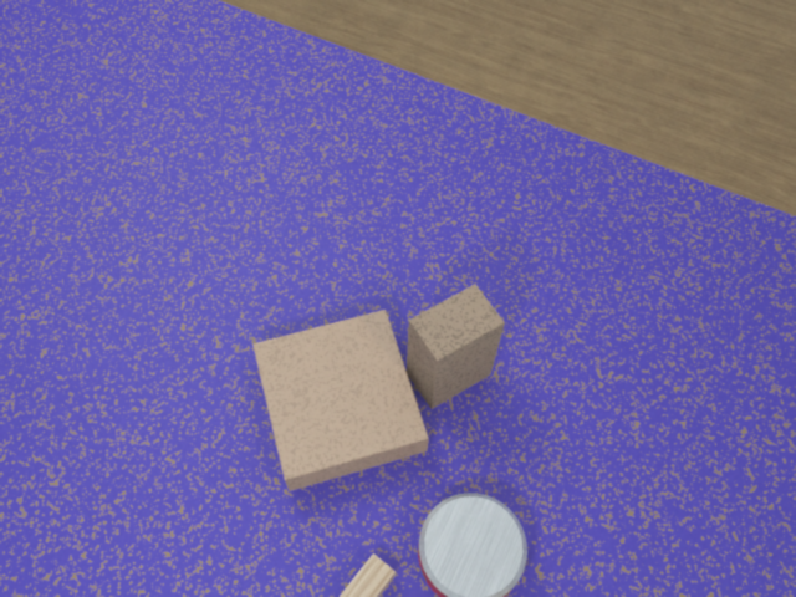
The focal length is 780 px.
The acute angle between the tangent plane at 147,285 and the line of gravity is 90°.
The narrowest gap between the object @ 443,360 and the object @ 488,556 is 3.4 inches.
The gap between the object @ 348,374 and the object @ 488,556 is 2.0 inches.
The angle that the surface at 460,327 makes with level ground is 0°.
